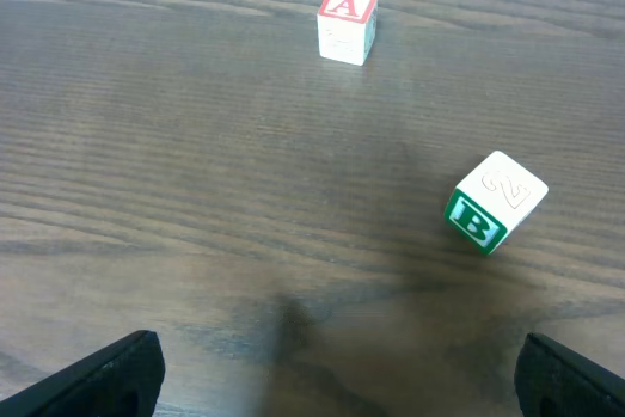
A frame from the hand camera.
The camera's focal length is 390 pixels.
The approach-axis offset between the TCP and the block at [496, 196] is 8.7 centimetres.
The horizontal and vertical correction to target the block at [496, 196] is 7.1 centimetres to the right and 0.5 centimetres up.
